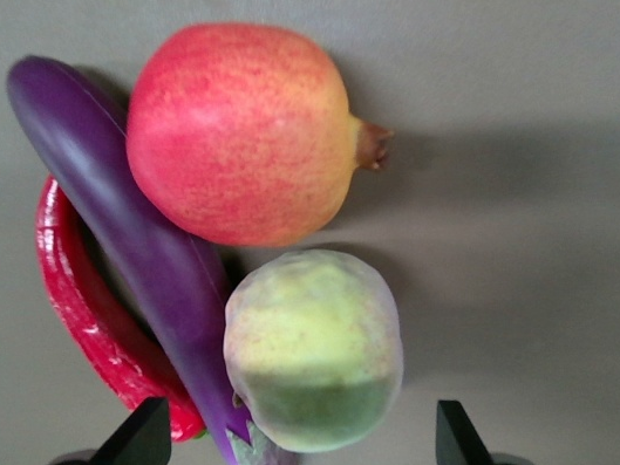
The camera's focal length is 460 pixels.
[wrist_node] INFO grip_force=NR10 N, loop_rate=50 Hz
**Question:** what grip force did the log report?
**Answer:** The log reported a grip force of NR10 N.

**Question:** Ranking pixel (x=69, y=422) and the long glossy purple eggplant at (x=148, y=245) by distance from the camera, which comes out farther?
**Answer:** When pixel (x=69, y=422) and the long glossy purple eggplant at (x=148, y=245) are compared by camera distance, the farther is pixel (x=69, y=422).

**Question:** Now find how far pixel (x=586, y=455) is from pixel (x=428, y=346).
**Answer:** Pixel (x=428, y=346) and pixel (x=586, y=455) are 10.6 centimeters apart.

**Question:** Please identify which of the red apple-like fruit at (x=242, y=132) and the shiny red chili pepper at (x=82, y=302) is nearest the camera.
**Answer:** Comparing the red apple-like fruit at (x=242, y=132) and the shiny red chili pepper at (x=82, y=302), the smaller distance from the camera belongs to the red apple-like fruit.

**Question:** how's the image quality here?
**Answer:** Slightly soft, with dim, uneven lighting and shadows

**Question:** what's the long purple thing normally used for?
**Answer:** It looks like an eggplant, which is normally cooked and eaten as a vegetable.

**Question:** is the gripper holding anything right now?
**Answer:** No, the jaws are open with nothing gripped between them.

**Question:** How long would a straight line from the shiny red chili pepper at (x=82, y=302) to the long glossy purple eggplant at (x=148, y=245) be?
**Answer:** The distance separating the shiny red chili pepper at (x=82, y=302) and the long glossy purple eggplant at (x=148, y=245) is roughly 5.4 centimeters.

